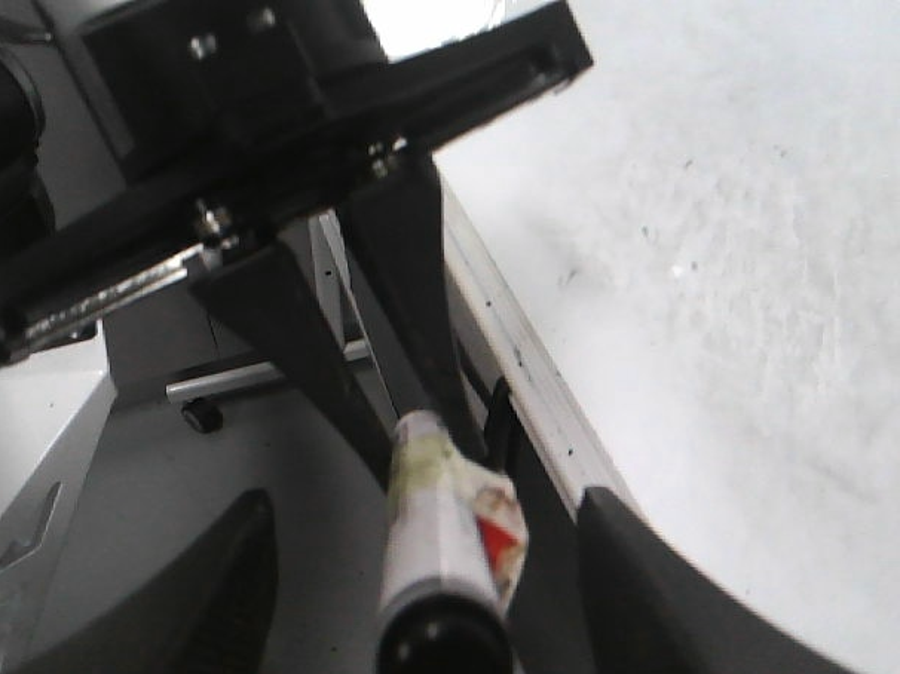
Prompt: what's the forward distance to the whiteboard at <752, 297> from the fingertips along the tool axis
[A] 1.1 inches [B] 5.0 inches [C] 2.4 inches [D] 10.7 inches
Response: [B]

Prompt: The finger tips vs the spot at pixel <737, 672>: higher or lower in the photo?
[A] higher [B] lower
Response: [A]

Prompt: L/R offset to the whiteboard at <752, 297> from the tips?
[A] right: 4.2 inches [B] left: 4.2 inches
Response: [A]

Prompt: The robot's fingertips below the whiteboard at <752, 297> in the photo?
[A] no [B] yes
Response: [B]

